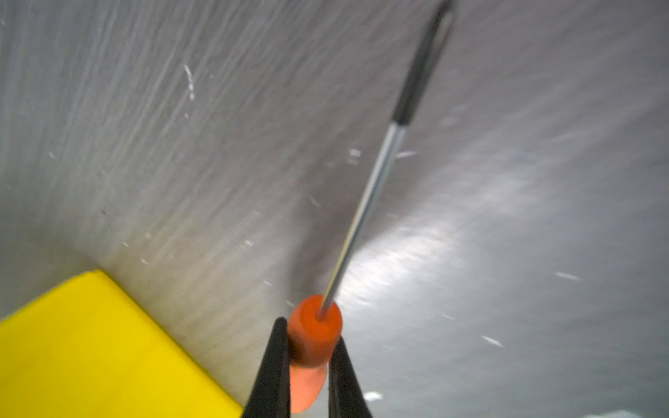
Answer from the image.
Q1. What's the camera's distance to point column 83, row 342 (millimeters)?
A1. It's about 138 millimeters away.

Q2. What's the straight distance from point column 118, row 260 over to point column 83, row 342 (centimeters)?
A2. ~4.6 centimeters

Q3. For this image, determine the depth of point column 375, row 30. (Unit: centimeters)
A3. Close to 7.5 centimeters.

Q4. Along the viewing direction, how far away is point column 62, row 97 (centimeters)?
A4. The depth is 11.2 centimeters.

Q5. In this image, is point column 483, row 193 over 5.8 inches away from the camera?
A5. No.

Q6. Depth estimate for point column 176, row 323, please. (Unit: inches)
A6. That's 6.8 inches.

